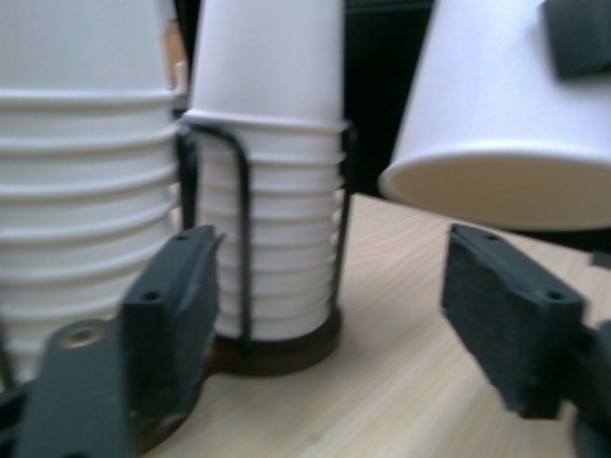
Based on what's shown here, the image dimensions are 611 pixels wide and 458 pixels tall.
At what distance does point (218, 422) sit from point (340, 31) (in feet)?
0.667

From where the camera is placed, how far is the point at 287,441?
18.5cm

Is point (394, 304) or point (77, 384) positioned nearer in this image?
point (77, 384)

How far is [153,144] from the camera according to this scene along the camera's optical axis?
15.1cm

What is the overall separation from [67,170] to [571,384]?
0.468 feet

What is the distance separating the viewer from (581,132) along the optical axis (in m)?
0.108

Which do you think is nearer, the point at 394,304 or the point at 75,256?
the point at 75,256

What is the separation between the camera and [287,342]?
0.756ft

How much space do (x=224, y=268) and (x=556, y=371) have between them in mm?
165

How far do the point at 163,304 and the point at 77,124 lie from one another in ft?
0.289

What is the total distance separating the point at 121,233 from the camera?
0.148 metres

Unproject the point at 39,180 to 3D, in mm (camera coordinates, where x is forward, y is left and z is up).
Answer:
(127, 84, 15)

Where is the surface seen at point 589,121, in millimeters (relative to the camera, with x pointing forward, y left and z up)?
(108, -73, 28)

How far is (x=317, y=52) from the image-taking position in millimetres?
199

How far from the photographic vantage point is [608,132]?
0.353 feet

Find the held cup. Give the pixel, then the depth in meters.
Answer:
[526, 115], 0.113 meters

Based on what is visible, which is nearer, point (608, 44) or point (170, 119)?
point (608, 44)

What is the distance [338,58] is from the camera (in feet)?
0.709
